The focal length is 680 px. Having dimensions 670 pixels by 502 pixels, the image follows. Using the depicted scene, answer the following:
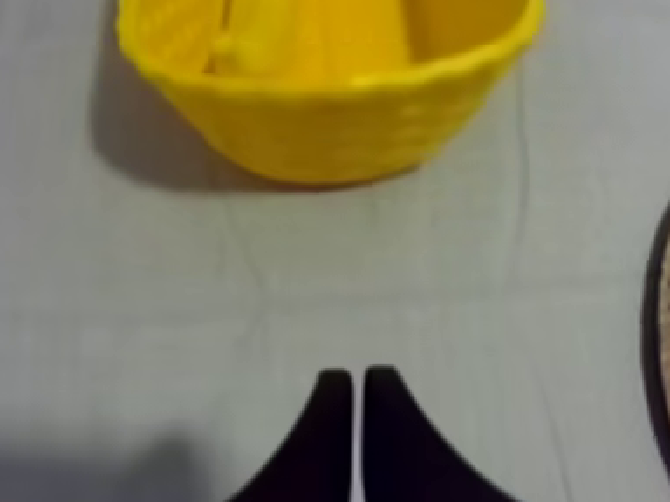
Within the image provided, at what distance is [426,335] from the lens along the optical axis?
34.4 centimetres

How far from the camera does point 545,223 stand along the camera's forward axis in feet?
1.216

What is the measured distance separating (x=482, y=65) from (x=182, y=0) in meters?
0.186

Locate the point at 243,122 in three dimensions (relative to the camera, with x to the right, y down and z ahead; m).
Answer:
(-0.040, -0.056, 0.290)

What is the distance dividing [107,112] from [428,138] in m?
0.203

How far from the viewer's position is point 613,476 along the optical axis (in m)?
0.313

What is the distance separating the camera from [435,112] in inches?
11.72

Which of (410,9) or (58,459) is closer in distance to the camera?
(58,459)

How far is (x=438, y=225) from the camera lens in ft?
1.211

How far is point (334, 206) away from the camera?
0.372 m

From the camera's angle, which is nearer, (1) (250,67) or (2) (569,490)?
(2) (569,490)

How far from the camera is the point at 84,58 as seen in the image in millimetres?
415

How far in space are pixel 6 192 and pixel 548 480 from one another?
34.8 centimetres

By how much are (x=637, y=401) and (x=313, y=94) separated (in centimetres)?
23.1

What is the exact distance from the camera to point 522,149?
0.390 meters

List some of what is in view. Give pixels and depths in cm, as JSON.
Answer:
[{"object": "banana", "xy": [257, 6], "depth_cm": 40.2}, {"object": "yellow basket", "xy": [459, 65], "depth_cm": 26.4}]

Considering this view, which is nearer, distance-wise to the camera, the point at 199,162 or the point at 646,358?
the point at 646,358

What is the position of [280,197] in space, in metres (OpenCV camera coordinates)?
(-0.030, -0.030, 0.375)
